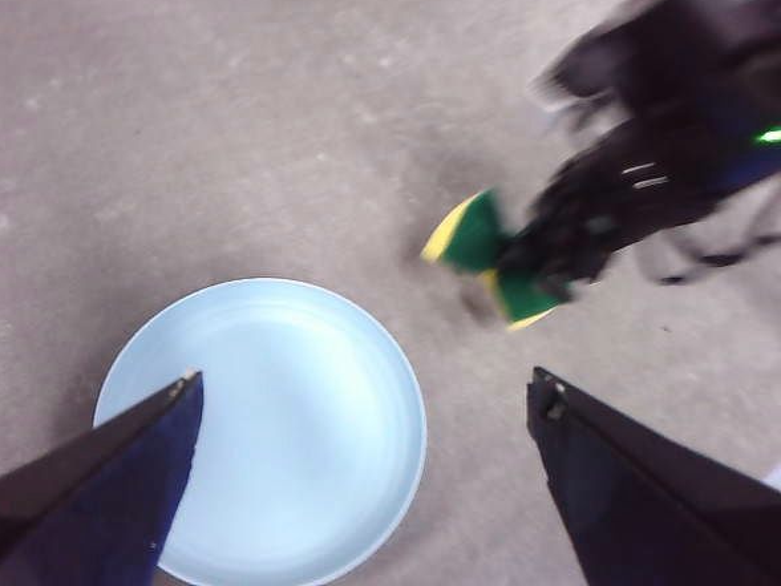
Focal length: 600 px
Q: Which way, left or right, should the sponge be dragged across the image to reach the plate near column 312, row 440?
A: Left
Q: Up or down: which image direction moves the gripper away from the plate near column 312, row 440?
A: Up
